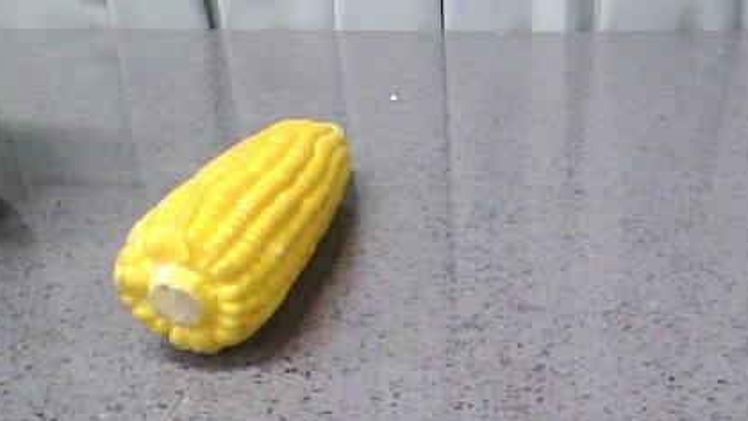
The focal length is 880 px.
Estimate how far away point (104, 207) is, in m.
0.410
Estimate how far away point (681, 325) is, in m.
0.306
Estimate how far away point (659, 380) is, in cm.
27.7
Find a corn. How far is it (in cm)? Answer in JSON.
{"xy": [215, 257], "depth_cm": 27.0}
